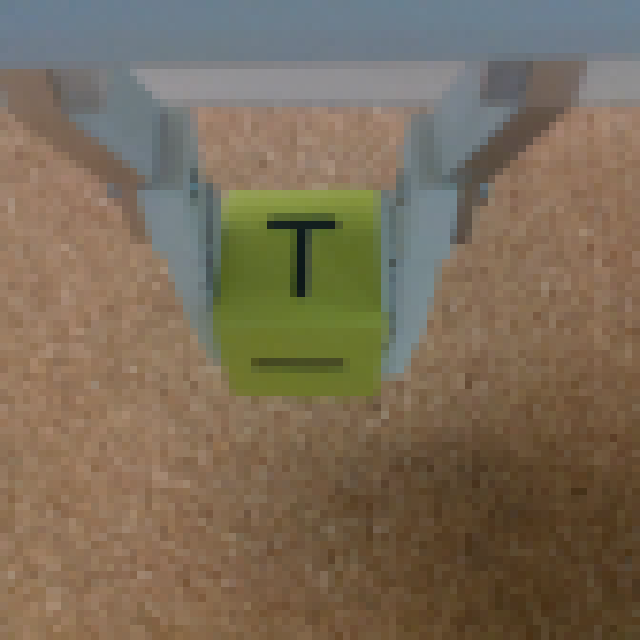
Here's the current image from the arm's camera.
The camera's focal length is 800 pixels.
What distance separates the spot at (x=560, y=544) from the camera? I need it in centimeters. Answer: 23.9 cm or so.
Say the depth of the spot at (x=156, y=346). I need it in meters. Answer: That's 0.287 m.
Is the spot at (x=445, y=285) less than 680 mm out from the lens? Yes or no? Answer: Yes
